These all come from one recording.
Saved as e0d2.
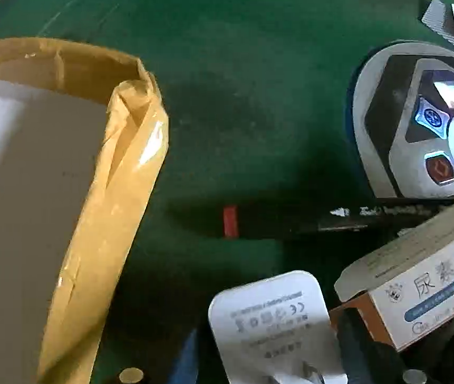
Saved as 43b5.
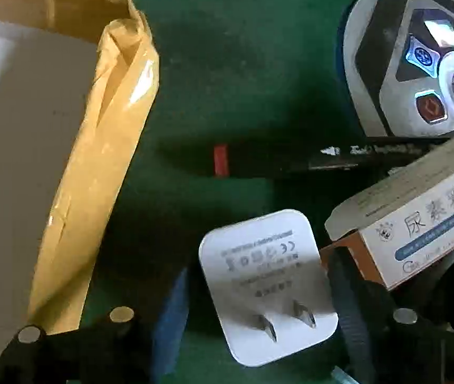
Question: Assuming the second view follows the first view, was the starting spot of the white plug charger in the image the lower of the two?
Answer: yes

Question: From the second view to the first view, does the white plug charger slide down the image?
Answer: yes

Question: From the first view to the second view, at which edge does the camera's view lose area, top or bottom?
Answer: top

